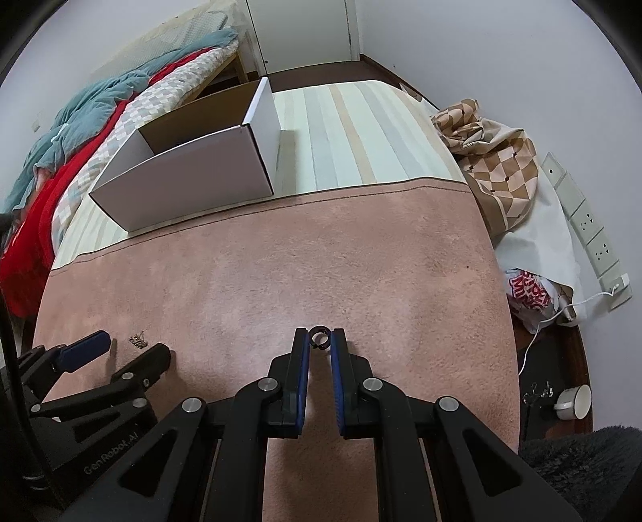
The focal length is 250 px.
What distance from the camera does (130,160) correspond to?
8.02 inches

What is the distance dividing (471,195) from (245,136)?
0.190m

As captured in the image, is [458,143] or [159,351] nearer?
[159,351]

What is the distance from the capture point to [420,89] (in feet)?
3.306

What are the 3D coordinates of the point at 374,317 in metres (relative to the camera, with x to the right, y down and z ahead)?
(0.032, 0.026, 0.141)

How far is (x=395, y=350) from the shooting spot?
13.0 centimetres

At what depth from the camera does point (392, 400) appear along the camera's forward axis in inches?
2.53

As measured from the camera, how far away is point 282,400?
2.77 inches

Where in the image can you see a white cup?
[574,401]

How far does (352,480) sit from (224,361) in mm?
104

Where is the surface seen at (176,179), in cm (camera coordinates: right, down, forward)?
(-11.6, -7.6, 16.5)

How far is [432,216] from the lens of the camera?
170 millimetres

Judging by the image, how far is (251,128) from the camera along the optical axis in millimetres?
141

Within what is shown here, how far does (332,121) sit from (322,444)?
0.303m

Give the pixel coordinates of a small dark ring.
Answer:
(319, 337)

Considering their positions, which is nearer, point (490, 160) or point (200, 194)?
point (200, 194)

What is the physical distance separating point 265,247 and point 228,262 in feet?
0.098

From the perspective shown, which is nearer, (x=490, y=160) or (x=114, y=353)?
(x=114, y=353)

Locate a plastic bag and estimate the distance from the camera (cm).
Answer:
(529,297), 38.7 cm

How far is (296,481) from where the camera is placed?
100 mm
